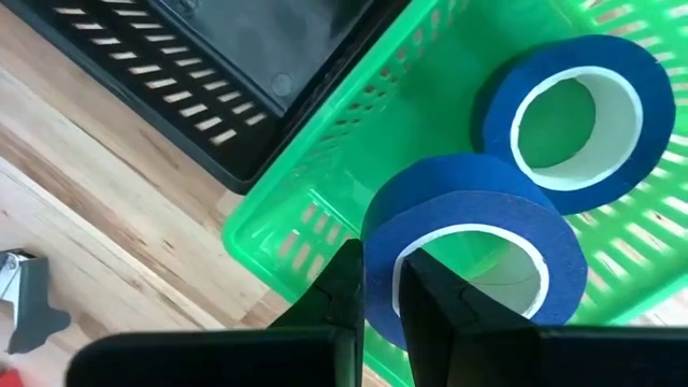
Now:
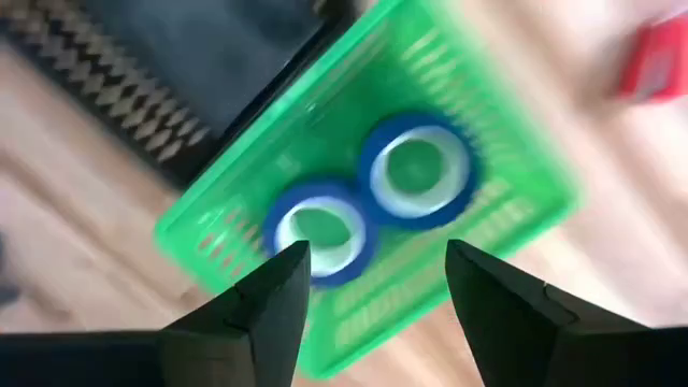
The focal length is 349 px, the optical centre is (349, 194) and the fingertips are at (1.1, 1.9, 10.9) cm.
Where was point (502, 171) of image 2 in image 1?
out of view
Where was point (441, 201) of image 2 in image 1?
[603, 170]
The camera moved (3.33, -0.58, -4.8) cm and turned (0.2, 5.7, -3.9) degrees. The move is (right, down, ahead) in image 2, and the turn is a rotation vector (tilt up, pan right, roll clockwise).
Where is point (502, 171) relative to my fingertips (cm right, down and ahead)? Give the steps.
Same point in image 1: out of view, so can't triangulate
Depth by eye ~ 16.7 cm
Right of the camera = (x - centre x) * depth / focal length = (502 - 349) * 16.7 / 349 = 7.3 cm
Down from the camera = (y - centre y) * depth / focal length = (171 - 194) * 16.7 / 349 = -1.1 cm
From the fingertips = (right, down, depth) - fingertips = (7.3, -1.1, 16.7) - (1.1, 1.9, 10.9) = (6.2, -3.0, 5.8) cm
Between the fingers? no
